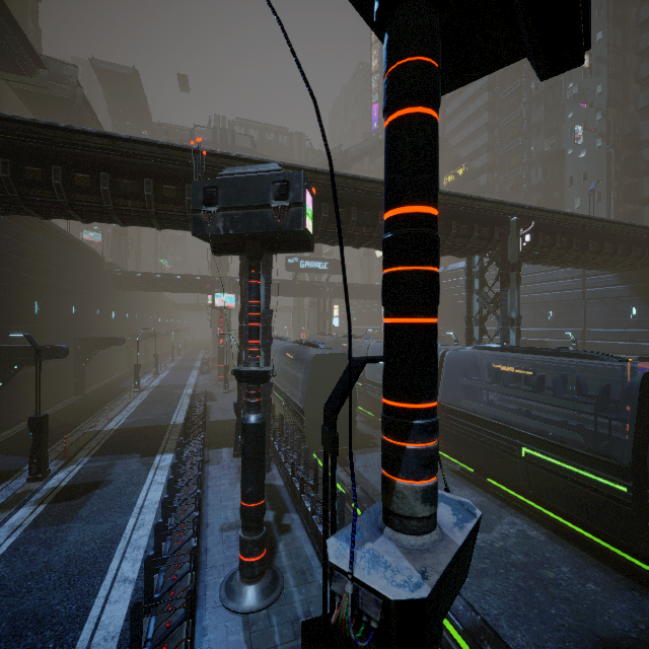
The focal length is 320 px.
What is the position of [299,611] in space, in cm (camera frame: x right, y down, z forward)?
(-52, 606, 684)

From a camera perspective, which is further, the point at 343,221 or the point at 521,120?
the point at 521,120

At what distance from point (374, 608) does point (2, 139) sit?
1508 centimetres

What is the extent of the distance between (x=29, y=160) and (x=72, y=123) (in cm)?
3087

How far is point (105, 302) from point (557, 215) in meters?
40.6

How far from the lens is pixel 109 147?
439 inches

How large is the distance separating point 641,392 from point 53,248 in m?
32.7

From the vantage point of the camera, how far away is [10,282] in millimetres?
18531

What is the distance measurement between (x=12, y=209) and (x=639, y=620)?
73.1 ft

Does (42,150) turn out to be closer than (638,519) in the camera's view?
No

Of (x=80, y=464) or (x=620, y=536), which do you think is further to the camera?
(x=80, y=464)

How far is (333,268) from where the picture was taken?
43.2m

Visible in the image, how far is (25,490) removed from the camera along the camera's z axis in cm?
1173

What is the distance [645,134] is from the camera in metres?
33.8

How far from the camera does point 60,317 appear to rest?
25.1m

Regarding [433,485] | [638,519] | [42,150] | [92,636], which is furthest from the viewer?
[42,150]

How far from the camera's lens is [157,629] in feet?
19.8

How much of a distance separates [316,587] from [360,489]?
5491mm

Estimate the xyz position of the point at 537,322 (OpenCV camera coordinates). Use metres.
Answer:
(19.78, -0.14, 30.06)

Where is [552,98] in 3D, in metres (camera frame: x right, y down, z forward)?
(29.27, -29.01, 41.72)

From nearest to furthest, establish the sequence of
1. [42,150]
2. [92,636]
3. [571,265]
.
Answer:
[92,636], [42,150], [571,265]

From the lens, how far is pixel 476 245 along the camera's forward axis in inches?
672

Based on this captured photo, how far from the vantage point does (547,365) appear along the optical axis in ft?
44.5
